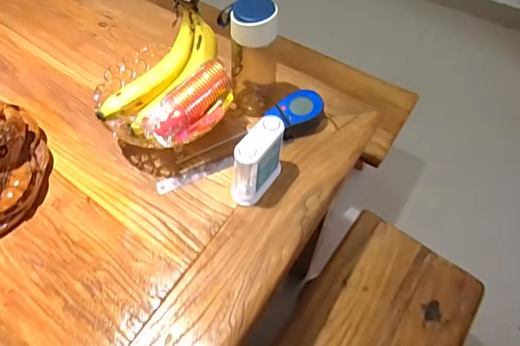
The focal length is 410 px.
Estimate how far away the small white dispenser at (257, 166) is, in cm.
55.2
